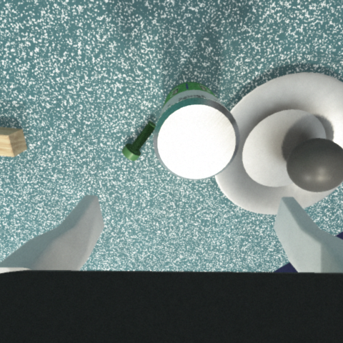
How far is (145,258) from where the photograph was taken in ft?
1.29

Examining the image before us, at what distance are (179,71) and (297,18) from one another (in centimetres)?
13.6

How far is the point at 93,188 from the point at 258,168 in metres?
0.24

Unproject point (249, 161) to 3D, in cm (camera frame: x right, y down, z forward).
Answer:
(11.0, -1.3, 29.2)

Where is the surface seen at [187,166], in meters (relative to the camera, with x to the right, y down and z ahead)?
(0.013, -0.004, 0.168)

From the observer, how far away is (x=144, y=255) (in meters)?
0.39

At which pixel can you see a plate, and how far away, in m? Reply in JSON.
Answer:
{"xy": [282, 128], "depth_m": 0.268}

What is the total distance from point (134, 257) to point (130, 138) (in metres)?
0.23

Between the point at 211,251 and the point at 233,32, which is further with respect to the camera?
the point at 211,251

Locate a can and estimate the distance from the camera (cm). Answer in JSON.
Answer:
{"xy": [195, 133], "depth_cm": 15.6}

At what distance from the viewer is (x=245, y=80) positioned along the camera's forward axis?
0.25 metres

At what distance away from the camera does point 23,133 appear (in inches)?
11.47

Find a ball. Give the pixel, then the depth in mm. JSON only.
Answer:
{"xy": [317, 165], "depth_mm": 224}

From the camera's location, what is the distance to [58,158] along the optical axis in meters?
0.31

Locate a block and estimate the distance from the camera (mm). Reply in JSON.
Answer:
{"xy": [5, 141], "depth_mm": 269}

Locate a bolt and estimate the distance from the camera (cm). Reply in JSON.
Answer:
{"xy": [134, 148], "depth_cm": 27.8}

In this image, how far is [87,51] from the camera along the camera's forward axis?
245 millimetres

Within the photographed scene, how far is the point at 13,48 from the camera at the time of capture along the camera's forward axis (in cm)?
24.8

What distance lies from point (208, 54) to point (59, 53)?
6.43 inches

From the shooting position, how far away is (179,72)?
9.79 inches

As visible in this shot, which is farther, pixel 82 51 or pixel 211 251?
pixel 211 251
